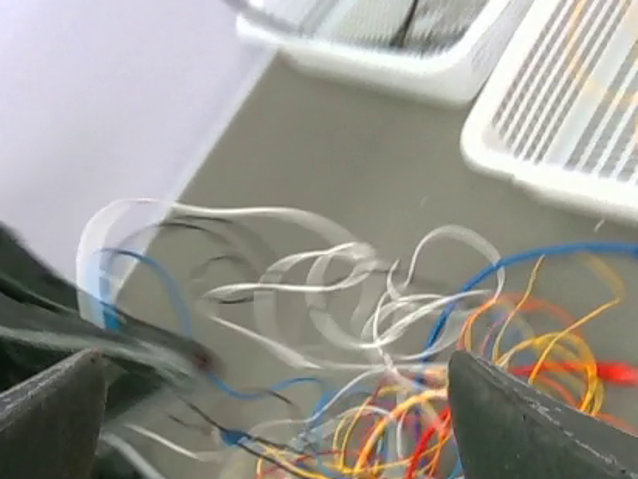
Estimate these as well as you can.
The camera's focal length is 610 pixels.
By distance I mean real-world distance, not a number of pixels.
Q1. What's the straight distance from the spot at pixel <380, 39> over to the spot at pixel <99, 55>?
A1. Approx. 355 mm

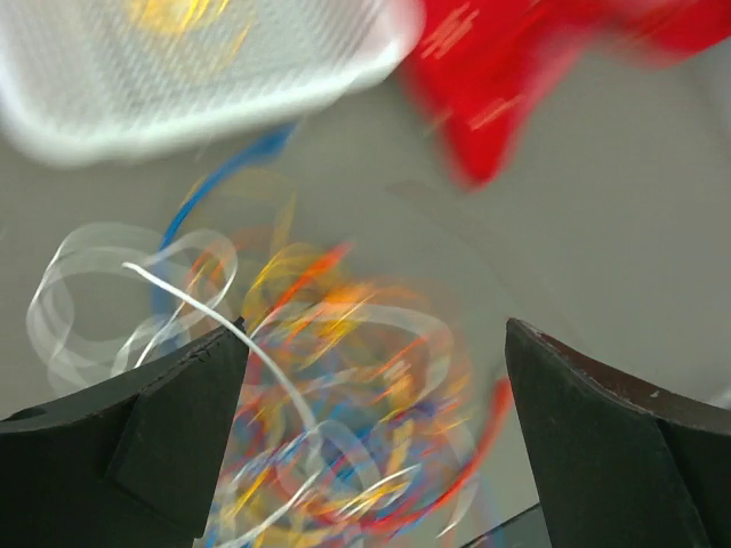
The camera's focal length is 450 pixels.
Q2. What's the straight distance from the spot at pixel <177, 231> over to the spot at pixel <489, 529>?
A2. Approx. 368 mm

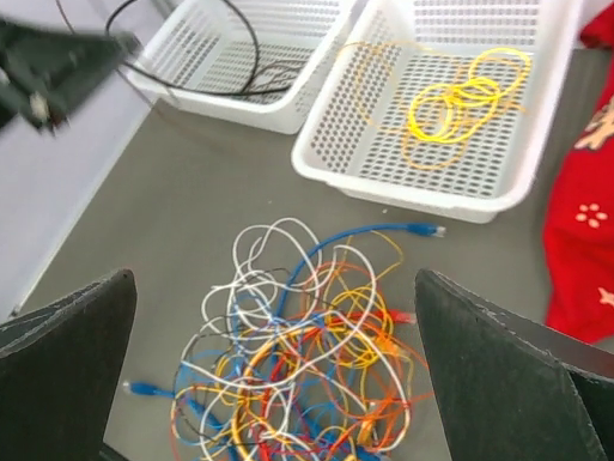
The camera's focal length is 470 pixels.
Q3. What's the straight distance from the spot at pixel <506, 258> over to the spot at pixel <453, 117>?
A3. Approx. 210 mm

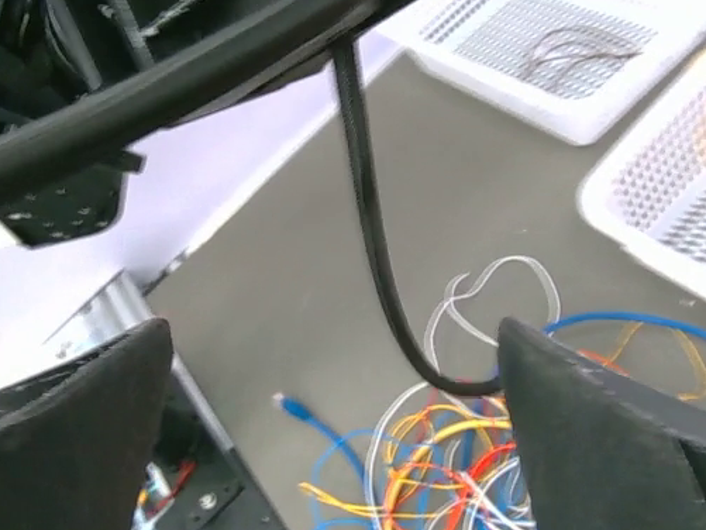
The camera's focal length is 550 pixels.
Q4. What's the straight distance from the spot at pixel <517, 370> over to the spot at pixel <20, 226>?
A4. Approx. 251 mm

